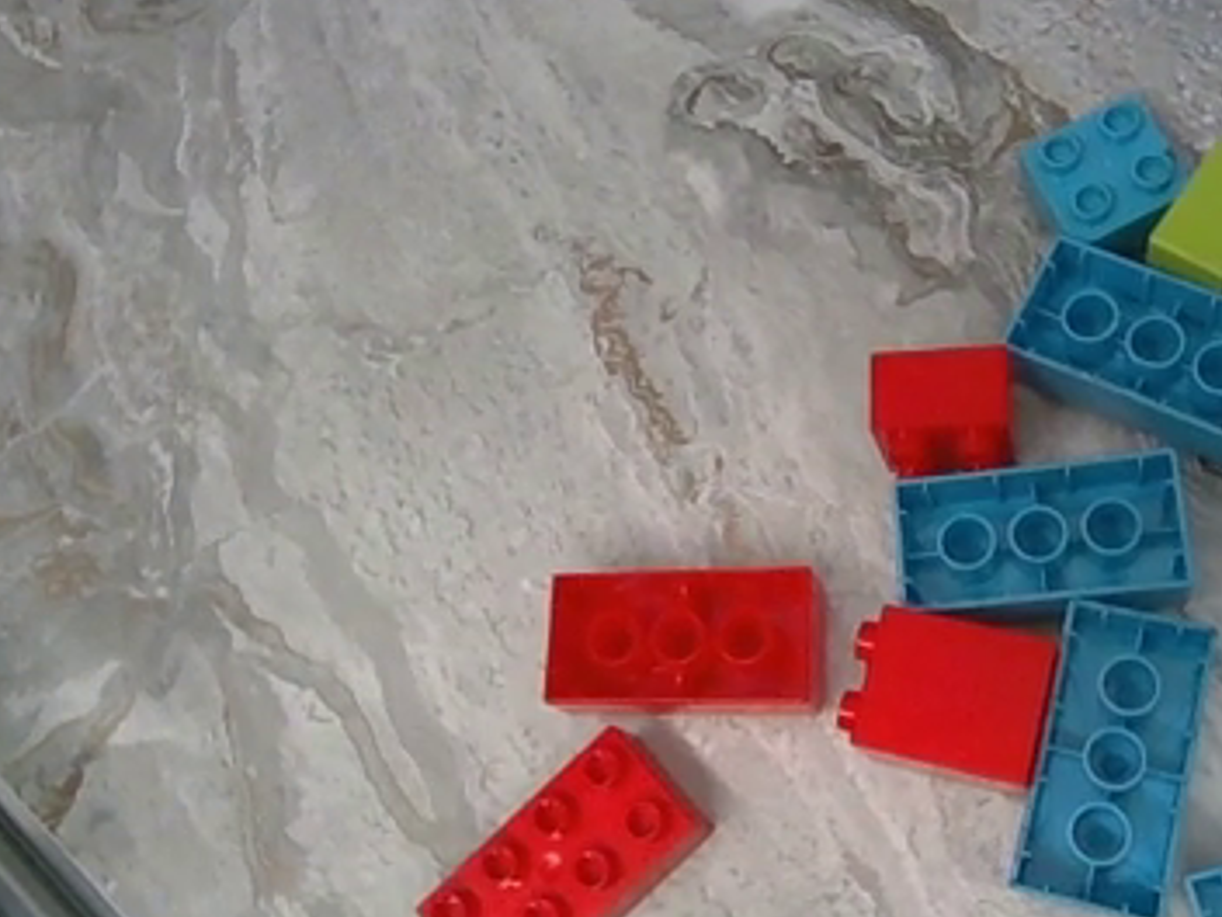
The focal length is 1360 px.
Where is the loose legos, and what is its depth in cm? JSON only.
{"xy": [1043, 533], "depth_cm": 31.0}
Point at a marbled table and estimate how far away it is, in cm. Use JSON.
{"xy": [244, 192], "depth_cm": 41.9}
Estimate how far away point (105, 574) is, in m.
0.39
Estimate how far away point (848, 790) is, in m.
0.32
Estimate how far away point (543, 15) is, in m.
0.41
